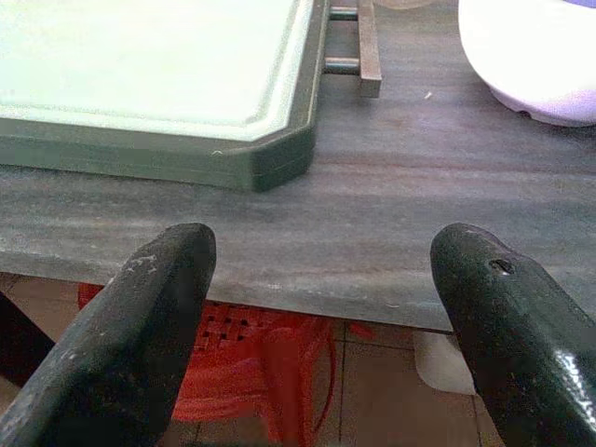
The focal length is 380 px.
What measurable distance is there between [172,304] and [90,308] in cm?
1.4

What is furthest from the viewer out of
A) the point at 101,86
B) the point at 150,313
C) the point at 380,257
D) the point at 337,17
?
the point at 337,17

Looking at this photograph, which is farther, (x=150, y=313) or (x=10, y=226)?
(x=10, y=226)

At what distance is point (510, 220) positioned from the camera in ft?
0.522

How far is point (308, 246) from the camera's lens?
0.146 m

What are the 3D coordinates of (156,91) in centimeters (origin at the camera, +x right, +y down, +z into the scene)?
(-6.7, -6.1, 17.4)

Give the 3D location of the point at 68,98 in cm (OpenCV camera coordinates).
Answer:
(-10.3, -5.6, 16.7)

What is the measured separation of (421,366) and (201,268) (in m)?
0.809

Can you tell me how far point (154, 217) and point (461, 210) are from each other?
128 mm

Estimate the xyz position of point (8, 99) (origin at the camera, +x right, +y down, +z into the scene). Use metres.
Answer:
(-0.127, -0.055, 0.164)

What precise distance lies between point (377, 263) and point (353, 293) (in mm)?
16

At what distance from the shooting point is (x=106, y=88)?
17.3cm

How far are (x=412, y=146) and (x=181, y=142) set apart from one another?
11.1 centimetres

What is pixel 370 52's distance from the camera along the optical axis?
0.727ft

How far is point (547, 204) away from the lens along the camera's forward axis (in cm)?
16.7

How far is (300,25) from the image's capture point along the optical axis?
0.234m

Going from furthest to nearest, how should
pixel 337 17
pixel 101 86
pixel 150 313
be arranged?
pixel 337 17 > pixel 101 86 > pixel 150 313

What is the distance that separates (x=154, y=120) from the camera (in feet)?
0.519

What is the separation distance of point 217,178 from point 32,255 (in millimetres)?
74

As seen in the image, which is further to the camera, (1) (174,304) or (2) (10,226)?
(2) (10,226)

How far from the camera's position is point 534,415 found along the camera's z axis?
6.1 centimetres

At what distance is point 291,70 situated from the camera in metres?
0.194

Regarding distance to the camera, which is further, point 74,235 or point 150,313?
point 74,235
